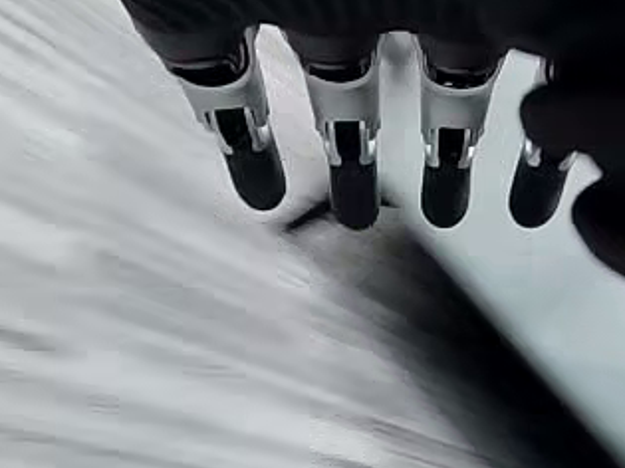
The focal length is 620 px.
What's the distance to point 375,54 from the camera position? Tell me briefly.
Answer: It's roughly 154mm from the lens.
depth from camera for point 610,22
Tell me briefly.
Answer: Its depth is about 57mm.
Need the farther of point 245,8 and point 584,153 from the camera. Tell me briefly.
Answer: Point 245,8, by depth.
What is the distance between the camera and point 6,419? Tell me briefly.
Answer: I'd say 305mm.
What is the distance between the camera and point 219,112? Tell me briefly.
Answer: Roughly 149mm.
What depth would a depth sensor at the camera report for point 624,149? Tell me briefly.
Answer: Close to 61mm.
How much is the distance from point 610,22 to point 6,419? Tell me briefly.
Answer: Estimated: 320mm.
